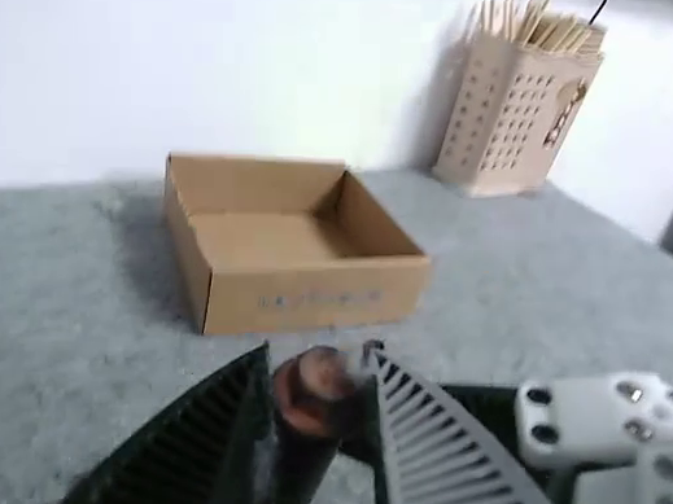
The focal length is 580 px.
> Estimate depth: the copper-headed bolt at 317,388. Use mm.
Close to 111 millimeters.
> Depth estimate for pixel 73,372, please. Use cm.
Close to 29.9 centimeters.
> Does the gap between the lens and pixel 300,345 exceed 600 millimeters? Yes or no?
No
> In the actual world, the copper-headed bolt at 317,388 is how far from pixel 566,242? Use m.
Roughly 0.540 meters.
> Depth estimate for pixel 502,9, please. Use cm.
It's roughly 62.9 centimeters from the lens.
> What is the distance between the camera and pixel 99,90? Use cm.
About 44.5 centimeters.
